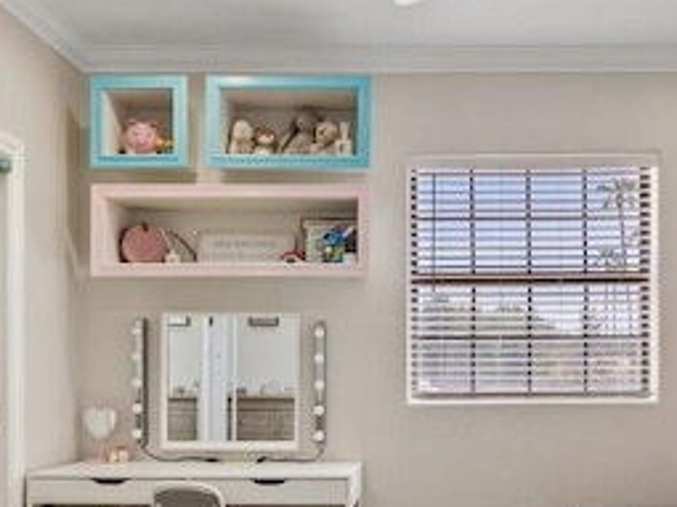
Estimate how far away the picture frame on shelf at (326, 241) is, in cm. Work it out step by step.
Edge pixels: (302, 241), (358, 241)
Physical span ≈ 26.3 cm
Span in pixels = 358 − 302 = 56 px
Focal length ≈ 750 px
Depth = focal length × physical span / span in pixels = 750 × 26.3 / 56 = 352.2 cm
